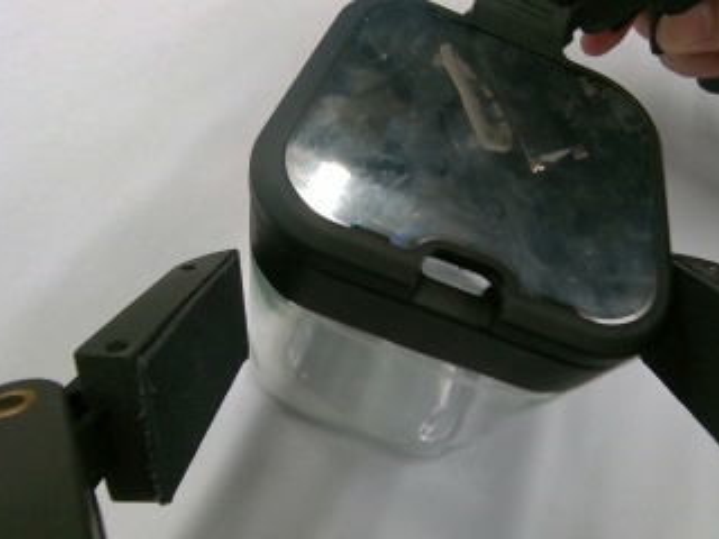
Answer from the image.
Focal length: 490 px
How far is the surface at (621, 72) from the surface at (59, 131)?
Around 28.4 cm.
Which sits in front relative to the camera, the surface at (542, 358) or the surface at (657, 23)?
The surface at (542, 358).
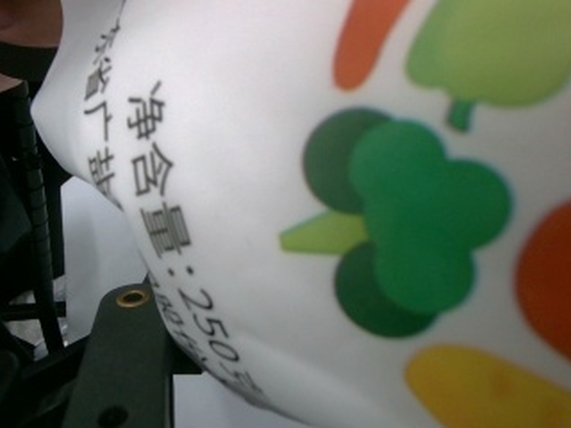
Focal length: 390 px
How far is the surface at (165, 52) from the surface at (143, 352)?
Around 5.8 cm.
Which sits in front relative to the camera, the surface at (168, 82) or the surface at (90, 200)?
The surface at (168, 82).
